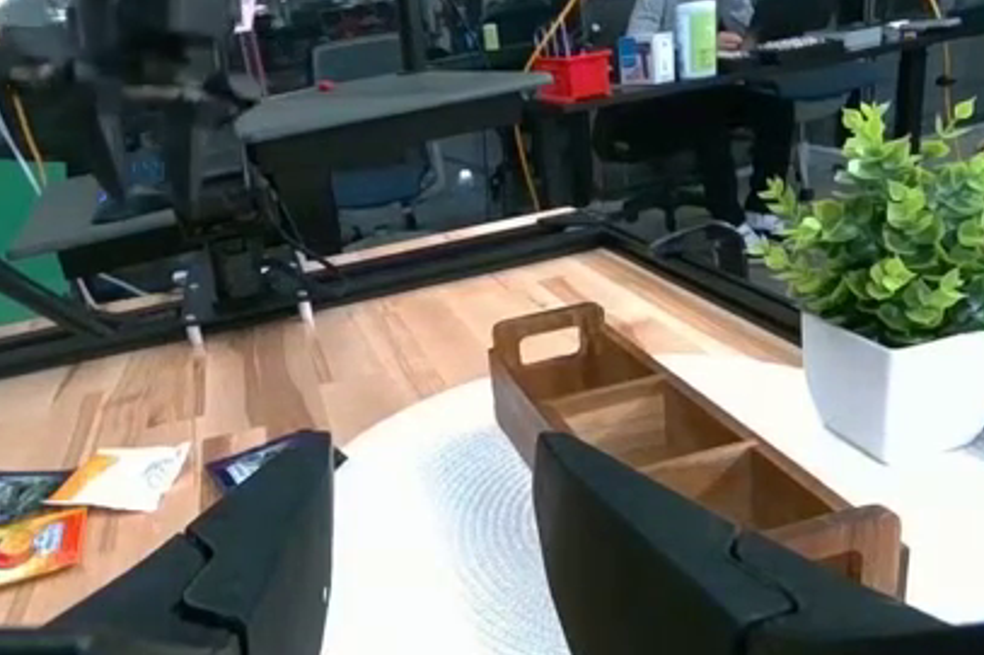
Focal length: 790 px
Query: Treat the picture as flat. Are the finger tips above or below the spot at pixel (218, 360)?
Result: Below.
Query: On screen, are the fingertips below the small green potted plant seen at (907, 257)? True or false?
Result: True.
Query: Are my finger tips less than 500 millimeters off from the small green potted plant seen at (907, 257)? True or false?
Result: True.
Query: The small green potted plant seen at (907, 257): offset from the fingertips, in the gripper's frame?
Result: Right 229 millimeters, down 39 millimeters, forward 247 millimeters.
